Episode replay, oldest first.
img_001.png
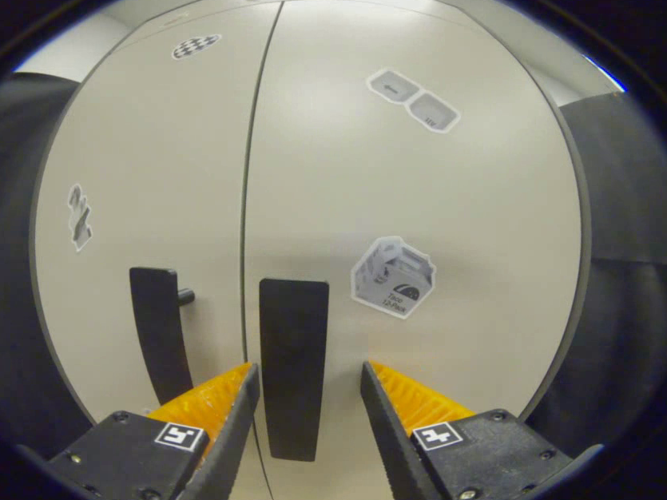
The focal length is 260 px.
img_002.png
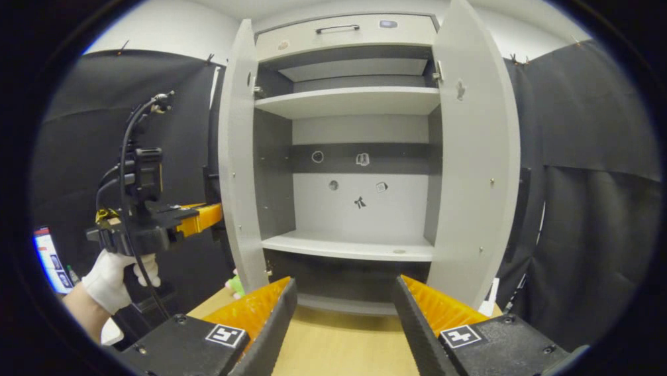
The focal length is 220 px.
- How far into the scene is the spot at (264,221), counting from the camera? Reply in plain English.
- The depth is 0.597 m.
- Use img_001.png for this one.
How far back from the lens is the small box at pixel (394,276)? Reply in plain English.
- Looks like 0.139 m.
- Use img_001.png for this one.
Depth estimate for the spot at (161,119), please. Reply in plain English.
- 0.131 m, roughly.
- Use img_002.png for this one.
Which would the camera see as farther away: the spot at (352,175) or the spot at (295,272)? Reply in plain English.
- The farther one is the spot at (352,175).
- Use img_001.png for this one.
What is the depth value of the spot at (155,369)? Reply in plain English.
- The camera is 0.103 m from the spot at (155,369).
